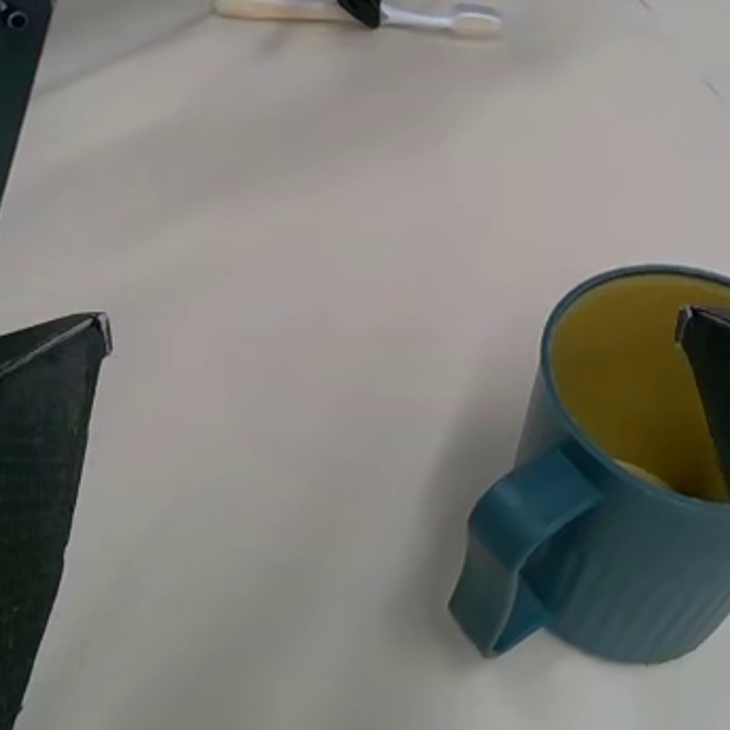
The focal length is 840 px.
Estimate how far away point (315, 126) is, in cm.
45.2
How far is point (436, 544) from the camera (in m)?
0.27
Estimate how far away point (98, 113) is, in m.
0.46
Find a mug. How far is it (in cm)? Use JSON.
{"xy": [607, 544], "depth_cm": 19.9}
